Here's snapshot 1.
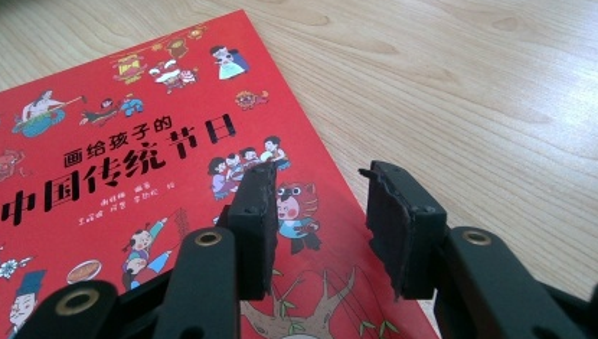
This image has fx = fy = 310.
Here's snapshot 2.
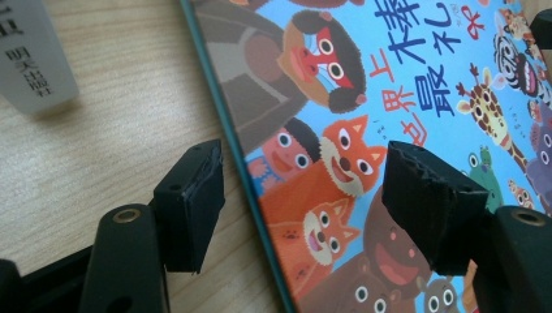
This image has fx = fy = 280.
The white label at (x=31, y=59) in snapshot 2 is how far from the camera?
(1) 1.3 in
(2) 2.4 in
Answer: (2) 2.4 in
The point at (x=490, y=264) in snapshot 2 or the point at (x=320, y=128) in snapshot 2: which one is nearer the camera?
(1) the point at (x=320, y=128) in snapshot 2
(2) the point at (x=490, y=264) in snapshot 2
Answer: (2) the point at (x=490, y=264) in snapshot 2
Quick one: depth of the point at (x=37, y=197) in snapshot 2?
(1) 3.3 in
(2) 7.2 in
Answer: (1) 3.3 in
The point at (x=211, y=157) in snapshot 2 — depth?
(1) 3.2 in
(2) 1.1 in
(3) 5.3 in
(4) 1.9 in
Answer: (1) 3.2 in
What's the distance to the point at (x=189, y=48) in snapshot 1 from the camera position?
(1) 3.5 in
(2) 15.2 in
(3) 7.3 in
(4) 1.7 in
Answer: (3) 7.3 in
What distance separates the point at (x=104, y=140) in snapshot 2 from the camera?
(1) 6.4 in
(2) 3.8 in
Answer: (2) 3.8 in
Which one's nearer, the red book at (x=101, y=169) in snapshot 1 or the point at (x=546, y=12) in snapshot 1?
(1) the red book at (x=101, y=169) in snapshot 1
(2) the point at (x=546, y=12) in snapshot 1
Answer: (1) the red book at (x=101, y=169) in snapshot 1
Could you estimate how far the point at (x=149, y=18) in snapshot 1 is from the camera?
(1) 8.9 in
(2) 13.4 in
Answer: (1) 8.9 in
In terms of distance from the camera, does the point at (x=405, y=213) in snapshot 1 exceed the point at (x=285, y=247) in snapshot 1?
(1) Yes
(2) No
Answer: (2) No
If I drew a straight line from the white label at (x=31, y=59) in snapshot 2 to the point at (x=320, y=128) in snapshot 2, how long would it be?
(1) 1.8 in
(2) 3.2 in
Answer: (2) 3.2 in
